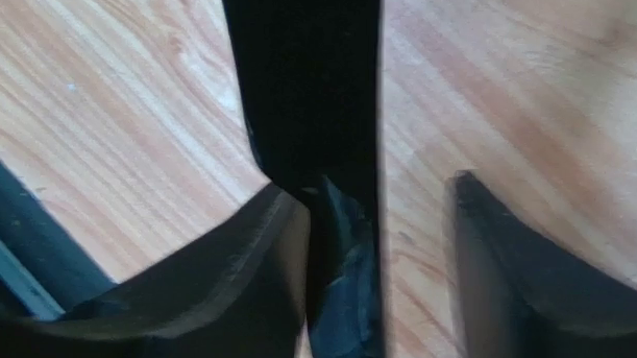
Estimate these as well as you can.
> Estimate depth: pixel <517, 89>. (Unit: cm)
17.6 cm
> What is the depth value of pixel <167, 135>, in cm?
21.6 cm
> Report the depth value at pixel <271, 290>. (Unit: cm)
10.4 cm
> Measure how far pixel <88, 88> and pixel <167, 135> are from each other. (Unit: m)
0.033 m
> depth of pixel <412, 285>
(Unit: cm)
19.5 cm
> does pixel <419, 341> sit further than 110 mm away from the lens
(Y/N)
Y
